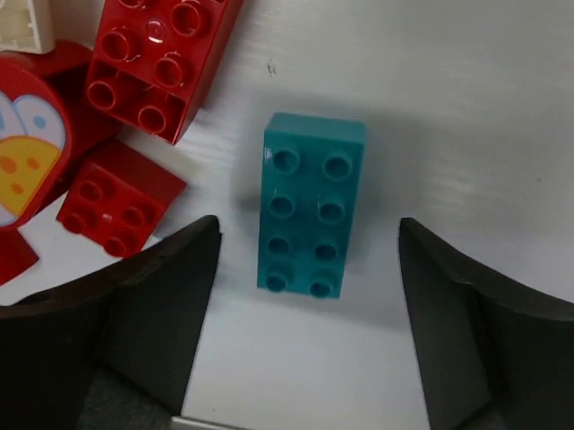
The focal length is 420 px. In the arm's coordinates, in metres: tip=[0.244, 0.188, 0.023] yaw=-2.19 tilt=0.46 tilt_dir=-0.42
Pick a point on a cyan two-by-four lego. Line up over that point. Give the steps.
Cyan two-by-four lego: pixel (309, 204)
Where the gripper would land: (307, 227)
Error right in the image ≈ 0.003 m
Error up in the image ≈ 0.015 m
Image right, in the arm's axes = (cos(yaw), sin(yaw)) = (cos(-2.19), sin(-2.19)) = (-0.580, -0.814)
Image up, in the arm's axes = (-sin(yaw), cos(yaw)) = (0.814, -0.580)
Move = error right * image right + error up * image up = 0.003 * (-0.580, -0.814) + 0.015 * (0.814, -0.580) = (0.010, -0.011) m
Goal = tip + move = (0.244, 0.188) + (0.010, -0.011) = (0.254, 0.177) m
Length of the move = sqrt(0.010^2 + (-0.011)^2) = 0.015 m
Lined up before moving (within 0.02 m)? 0.015 < 0.02, so yes
